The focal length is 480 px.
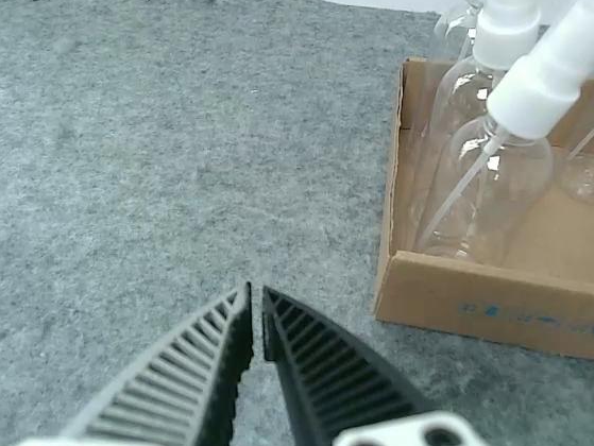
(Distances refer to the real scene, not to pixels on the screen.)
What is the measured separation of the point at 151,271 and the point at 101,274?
0.028m

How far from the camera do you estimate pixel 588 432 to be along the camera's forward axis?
0.219 m

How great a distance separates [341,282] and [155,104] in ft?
0.723

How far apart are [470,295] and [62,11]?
1.600ft

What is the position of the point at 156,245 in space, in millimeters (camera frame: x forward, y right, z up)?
(291, -85, -14)

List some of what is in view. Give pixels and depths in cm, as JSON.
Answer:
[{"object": "grey bench", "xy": [156, 150], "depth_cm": 34.8}, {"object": "cardboard box", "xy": [496, 305], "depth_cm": 21.8}]

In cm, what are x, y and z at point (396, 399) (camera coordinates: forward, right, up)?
(8.8, 1.8, -3.2)

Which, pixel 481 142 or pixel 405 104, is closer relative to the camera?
pixel 481 142

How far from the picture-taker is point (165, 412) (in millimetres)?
87

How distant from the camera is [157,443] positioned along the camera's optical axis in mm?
80

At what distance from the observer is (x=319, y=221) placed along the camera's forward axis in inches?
11.93

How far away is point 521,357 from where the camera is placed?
0.242 meters

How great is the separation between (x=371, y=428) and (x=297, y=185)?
0.818ft

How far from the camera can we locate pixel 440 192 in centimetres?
24.7

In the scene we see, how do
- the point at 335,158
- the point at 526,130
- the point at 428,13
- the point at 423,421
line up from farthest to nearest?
the point at 428,13 → the point at 335,158 → the point at 526,130 → the point at 423,421

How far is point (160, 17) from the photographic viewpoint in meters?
0.480

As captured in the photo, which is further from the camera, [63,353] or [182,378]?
[63,353]

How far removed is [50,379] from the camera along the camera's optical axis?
240mm
